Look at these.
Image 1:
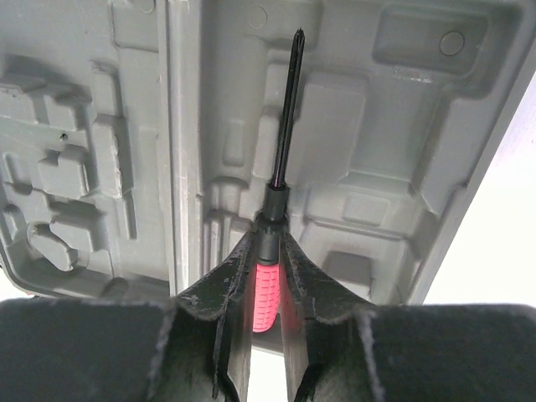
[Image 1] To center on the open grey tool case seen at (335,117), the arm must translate right.
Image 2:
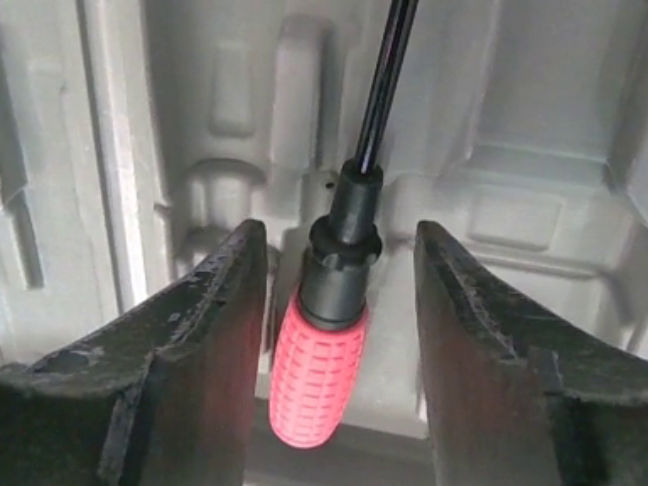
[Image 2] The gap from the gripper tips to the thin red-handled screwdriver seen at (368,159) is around 25 mm.
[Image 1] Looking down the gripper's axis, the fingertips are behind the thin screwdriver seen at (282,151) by 24 mm.
